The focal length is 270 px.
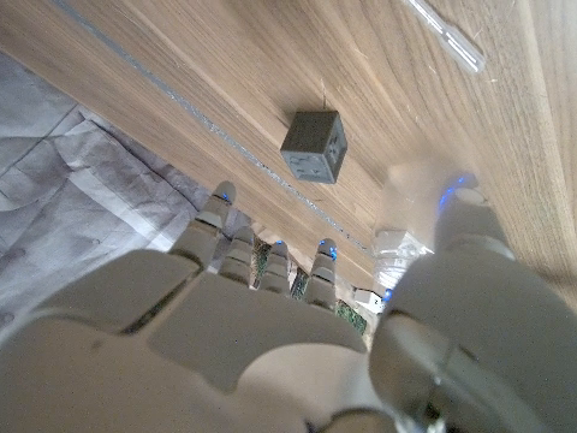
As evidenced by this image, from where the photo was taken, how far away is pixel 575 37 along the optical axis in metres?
0.17

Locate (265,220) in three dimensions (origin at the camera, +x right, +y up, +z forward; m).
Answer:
(-0.061, -0.011, 0.718)

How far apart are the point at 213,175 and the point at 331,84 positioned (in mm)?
376

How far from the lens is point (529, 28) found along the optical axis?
0.560 feet

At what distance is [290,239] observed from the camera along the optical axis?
0.78 metres

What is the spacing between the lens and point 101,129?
558 millimetres

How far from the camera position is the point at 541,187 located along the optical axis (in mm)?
272

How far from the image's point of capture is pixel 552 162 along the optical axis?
0.798 feet

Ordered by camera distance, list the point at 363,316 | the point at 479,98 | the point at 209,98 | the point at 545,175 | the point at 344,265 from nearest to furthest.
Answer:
the point at 479,98, the point at 545,175, the point at 209,98, the point at 344,265, the point at 363,316

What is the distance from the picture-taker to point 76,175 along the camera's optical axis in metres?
0.53

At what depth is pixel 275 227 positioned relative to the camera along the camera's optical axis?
0.74m

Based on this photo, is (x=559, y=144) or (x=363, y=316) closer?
(x=559, y=144)

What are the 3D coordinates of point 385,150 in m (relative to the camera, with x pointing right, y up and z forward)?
(0.117, 0.073, 0.319)

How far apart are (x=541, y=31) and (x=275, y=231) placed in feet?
2.12

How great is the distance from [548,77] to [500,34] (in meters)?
0.05

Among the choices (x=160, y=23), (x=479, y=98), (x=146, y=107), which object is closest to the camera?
(x=479, y=98)

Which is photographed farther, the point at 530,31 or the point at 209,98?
the point at 209,98

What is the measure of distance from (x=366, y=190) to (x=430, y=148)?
13.0cm

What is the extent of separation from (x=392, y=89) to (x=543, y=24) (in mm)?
104

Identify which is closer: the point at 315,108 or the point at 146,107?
the point at 315,108

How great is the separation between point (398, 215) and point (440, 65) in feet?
0.83

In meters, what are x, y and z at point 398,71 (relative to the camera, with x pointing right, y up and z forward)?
(0.095, 0.115, 0.230)

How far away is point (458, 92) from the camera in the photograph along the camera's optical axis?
22.4cm
